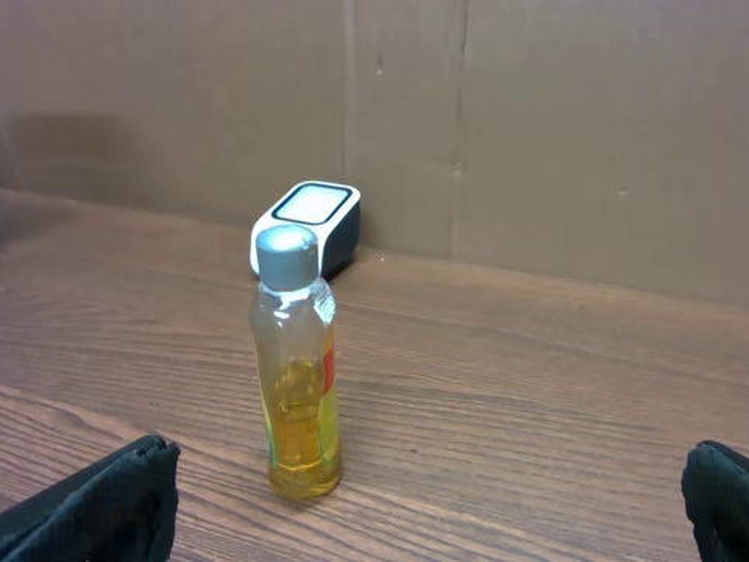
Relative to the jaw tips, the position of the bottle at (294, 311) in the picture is higher.
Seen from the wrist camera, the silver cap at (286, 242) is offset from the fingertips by 8 centimetres left.
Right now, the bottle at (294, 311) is 19 centimetres from the gripper tips.
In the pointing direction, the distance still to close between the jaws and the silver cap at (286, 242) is 17 centimetres.
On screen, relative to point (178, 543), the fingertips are higher.
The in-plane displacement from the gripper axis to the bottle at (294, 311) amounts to 8 centimetres left and 5 centimetres down.
